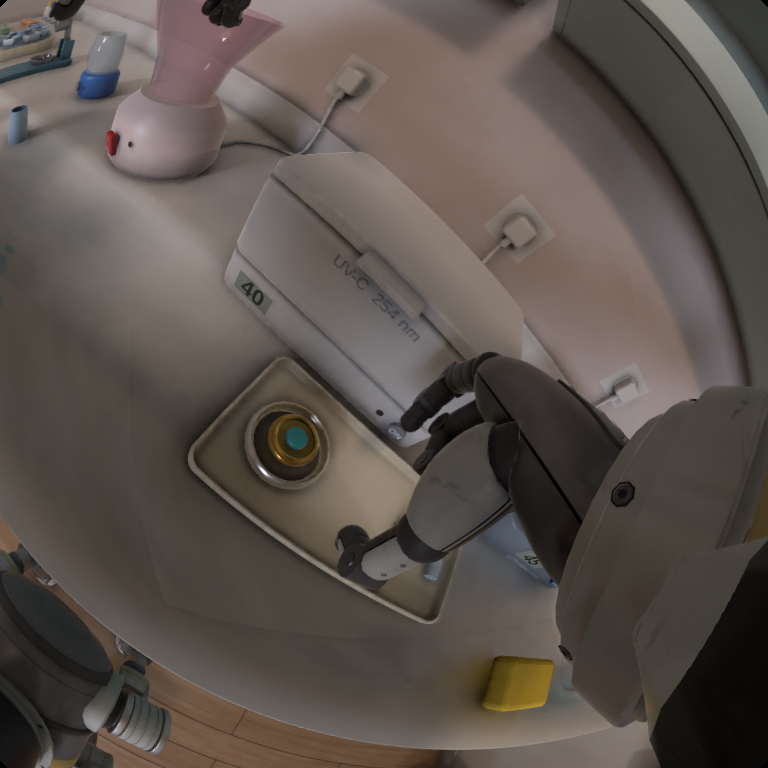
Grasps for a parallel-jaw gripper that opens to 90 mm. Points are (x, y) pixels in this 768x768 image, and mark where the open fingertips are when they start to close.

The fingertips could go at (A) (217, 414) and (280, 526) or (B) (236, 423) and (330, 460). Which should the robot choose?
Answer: B

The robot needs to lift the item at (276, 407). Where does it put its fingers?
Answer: [[250, 400], [319, 493]]

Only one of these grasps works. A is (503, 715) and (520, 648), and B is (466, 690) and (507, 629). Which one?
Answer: A

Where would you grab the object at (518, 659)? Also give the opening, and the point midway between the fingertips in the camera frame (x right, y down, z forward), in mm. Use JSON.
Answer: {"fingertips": [[504, 714], [520, 649]], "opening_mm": 84, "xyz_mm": [145, 335, 233]}

